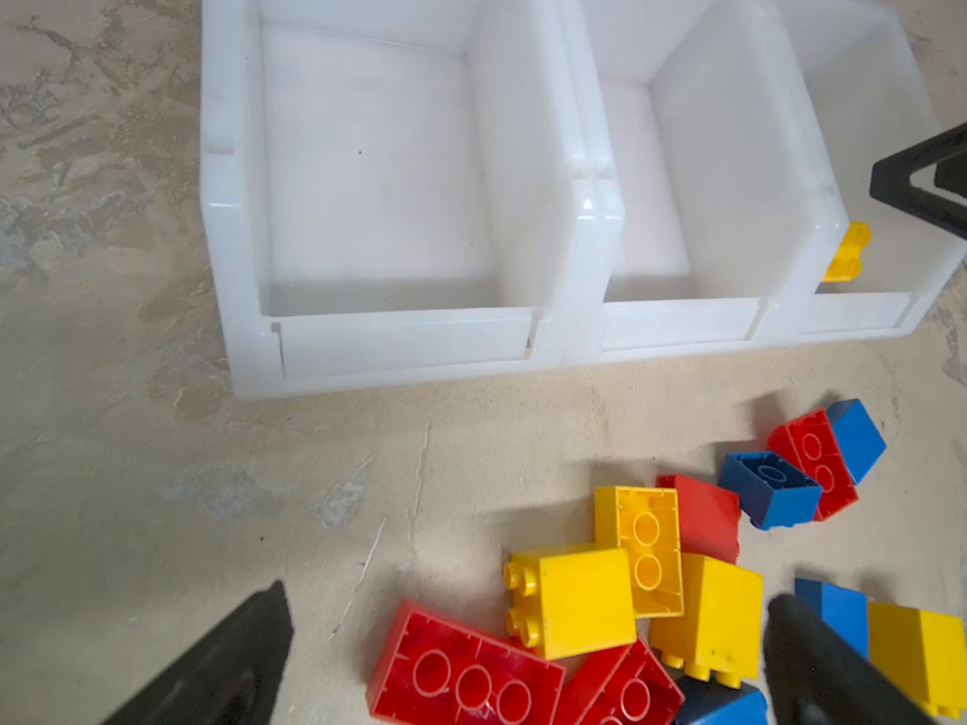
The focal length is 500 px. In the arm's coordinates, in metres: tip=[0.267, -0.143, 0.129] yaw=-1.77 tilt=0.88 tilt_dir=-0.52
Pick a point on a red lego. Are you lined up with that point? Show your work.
Red lego: pixel (455, 686)
Spot straight below the gripper: (413, 581)
Offset right in the image ≈ 0.013 m
Offset up in the image ≈ -0.030 m
Image right, in the arm's axes = (cos(yaw), sin(yaw)) = (cos(-1.77), sin(-1.77)) = (-0.198, -0.980)
Image up, in the arm's axes = (-sin(yaw), cos(yaw)) = (0.980, -0.198)
Move = offset right × image right + offset up × image up = 0.013 × (-0.198, -0.980) + (-0.030) × (0.980, -0.198) = (-0.032, -0.007) m
New position = tip + move = (0.267, -0.143) + (-0.032, -0.007) = (0.235, -0.150) m
Length of the move = √((-0.032)² + (-0.007)²) = 0.033 m
Lined up (within 0.02 m)? 0.033 ≥ 0.02, so no
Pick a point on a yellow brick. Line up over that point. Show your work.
Yellow brick: pixel (638, 525)
Spot straight below the gripper: (413, 581)
Offset right in the image ≈ 0.095 m
Offset up in the image ≈ 0.019 m
Image right, in the arm's axes = (cos(yaw), sin(yaw)) = (cos(-1.77), sin(-1.77)) = (-0.198, -0.980)
Image up, in the arm's axes = (-sin(yaw), cos(yaw)) = (0.980, -0.198)
Move = offset right × image right + offset up × image up = 0.095 × (-0.198, -0.980) + 0.019 × (0.980, -0.198) = (0.000, -0.097) m
New position = tip + move = (0.267, -0.143) + (0.000, -0.097) = (0.267, -0.240) m
Length of the move = √(0.000² + (-0.097)²) = 0.097 m
Lined up before the move (within 0.02 m)? 0.097 ≥ 0.02, so no
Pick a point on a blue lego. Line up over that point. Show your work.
Blue lego: pixel (857, 435)
Spot straight below the gripper: (413, 581)
Offset right in the image ≈ 0.246 m
Offset up in the image ≈ 0.065 m
Image right, in the arm's axes = (cos(yaw), sin(yaw)) = (cos(-1.77), sin(-1.77)) = (-0.198, -0.980)
Image up, in the arm's axes = (-sin(yaw), cos(yaw)) = (0.980, -0.198)
Move = offset right × image right + offset up × image up = 0.246 × (-0.198, -0.980) + 0.065 × (0.980, -0.198) = (0.015, -0.254) m
New position = tip + move = (0.267, -0.143) + (0.015, -0.254) = (0.282, -0.397) m
Length of the move = √(0.015² + (-0.254)²) = 0.254 m
Lined up before the move (within 0.02 m)? 0.254 ≥ 0.02, so no
